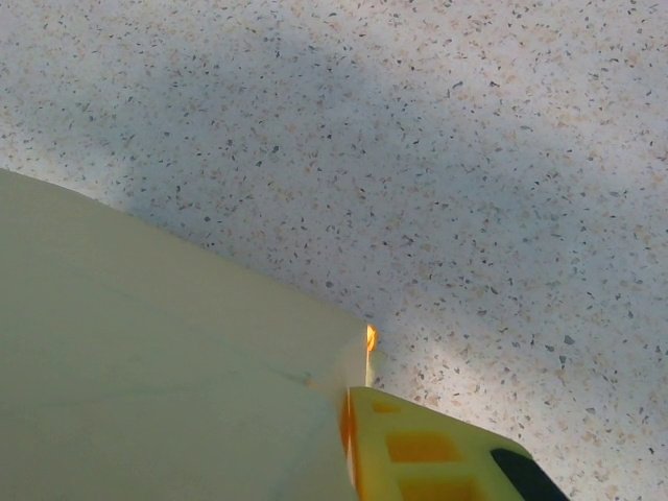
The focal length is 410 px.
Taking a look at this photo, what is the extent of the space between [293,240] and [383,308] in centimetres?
5.6

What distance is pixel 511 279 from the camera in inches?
7.44

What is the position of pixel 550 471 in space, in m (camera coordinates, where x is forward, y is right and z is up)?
(0.168, 0.089, -0.090)

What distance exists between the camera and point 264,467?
0.060 metres

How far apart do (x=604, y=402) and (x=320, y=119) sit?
0.190 metres

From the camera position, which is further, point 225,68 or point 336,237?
point 225,68

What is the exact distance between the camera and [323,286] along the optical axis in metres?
0.199

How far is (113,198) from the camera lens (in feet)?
0.739

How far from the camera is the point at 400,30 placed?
231 millimetres

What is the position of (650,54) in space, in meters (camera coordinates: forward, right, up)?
(0.209, 0.163, 0.103)

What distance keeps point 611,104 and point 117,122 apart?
270 millimetres

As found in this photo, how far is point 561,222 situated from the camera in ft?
0.632

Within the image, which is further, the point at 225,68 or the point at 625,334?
the point at 225,68

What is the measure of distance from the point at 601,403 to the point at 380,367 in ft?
0.310

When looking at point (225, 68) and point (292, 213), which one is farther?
point (225, 68)

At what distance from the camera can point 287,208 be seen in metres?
0.211

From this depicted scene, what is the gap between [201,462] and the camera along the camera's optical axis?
0.199 feet

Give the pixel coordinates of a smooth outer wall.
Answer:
[157, 355]
